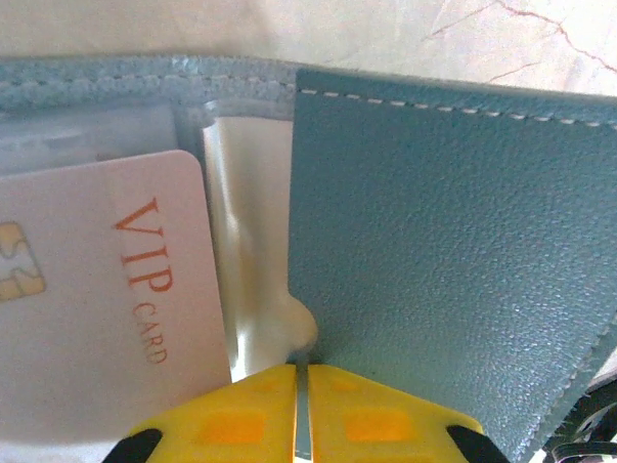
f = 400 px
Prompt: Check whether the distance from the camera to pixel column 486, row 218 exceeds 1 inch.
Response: yes

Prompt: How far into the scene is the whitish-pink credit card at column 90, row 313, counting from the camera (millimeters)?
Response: The whitish-pink credit card at column 90, row 313 sits about 60 millimeters away.

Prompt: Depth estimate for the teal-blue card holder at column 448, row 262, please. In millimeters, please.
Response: Depth: 69 millimeters.

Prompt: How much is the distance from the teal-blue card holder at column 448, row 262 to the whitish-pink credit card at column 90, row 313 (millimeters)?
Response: 58 millimeters

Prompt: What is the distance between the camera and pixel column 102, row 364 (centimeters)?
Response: About 6.5 centimeters from the camera.

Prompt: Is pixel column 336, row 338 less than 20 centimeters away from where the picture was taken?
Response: yes

